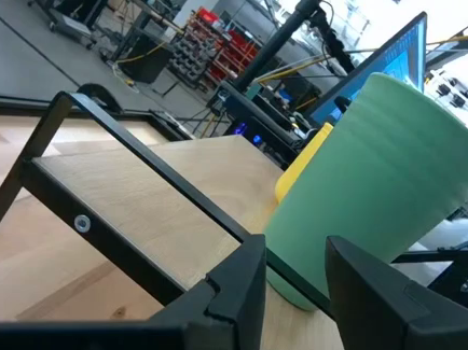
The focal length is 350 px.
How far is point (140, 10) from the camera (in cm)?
386.9
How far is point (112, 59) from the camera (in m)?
3.76
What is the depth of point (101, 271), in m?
0.35
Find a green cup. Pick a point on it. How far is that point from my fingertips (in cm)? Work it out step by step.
Where the fingertips would meet: at (297, 250), depth ≈ 11.0 cm
Green cup: at (381, 185), depth ≈ 16.9 cm
Forward = object depth − fingertip depth = 16.9 − 11.0 = 5.9 cm
Right of the fingertips ≈ 4.6 cm
Down from the fingertips ≈ -2.1 cm
Straight-line distance = √(forward² + right² + down²) = √(5.9² + 4.6² + (-2.1)²) = 7.8 cm
